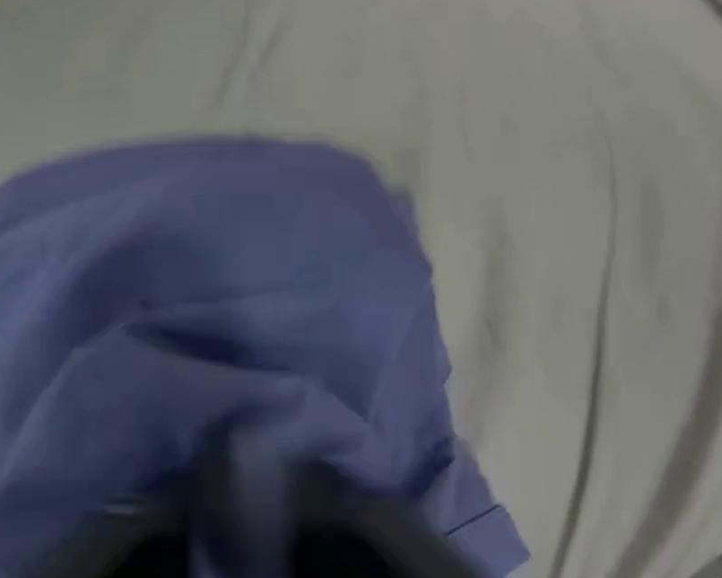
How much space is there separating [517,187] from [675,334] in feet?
0.293

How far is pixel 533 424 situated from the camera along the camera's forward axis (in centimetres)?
16.4

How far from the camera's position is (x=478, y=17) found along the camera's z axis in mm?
278

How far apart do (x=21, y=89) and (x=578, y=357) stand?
13.36 inches

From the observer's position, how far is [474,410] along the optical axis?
16.7 cm

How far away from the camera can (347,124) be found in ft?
0.755

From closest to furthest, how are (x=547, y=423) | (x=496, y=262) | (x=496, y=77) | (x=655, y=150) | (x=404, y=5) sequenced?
(x=547, y=423)
(x=496, y=262)
(x=655, y=150)
(x=496, y=77)
(x=404, y=5)

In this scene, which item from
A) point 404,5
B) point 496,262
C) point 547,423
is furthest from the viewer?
point 404,5

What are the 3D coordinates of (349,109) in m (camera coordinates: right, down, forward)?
(-0.004, -0.086, 0.236)

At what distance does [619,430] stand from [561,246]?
0.245ft

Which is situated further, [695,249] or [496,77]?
[496,77]

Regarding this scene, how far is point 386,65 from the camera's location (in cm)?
25.3

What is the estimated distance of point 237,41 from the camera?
0.267 metres

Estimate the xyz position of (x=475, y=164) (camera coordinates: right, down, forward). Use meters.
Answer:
(0.052, -0.053, 0.218)

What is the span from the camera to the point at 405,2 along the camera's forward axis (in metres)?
0.285

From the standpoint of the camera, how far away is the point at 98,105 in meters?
0.244

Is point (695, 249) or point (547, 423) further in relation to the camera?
point (695, 249)

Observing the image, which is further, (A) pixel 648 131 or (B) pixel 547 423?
(A) pixel 648 131

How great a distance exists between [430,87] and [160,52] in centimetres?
16.1

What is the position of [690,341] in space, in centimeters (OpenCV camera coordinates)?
(13.1, 2.2, 17.7)

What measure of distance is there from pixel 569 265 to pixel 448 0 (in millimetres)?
195

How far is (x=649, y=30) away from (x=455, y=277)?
24.6 centimetres

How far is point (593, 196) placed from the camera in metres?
0.211
